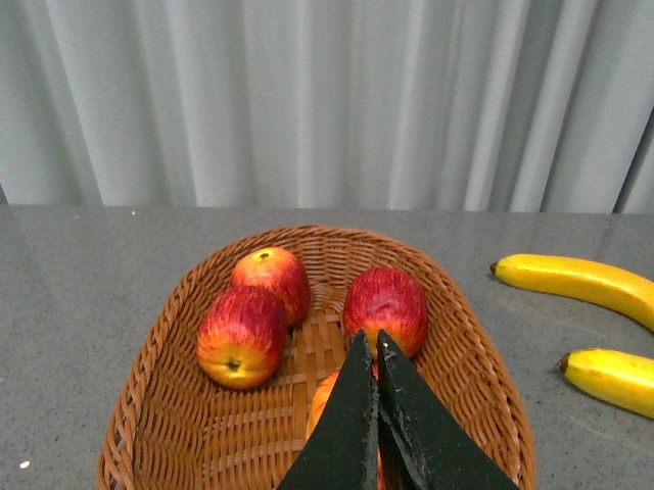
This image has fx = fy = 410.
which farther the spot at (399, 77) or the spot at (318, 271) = the spot at (399, 77)
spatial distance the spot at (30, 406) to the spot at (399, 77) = 54 cm
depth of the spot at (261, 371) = 30 cm
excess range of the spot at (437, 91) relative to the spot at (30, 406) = 25 cm
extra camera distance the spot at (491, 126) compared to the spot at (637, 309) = 17 cm
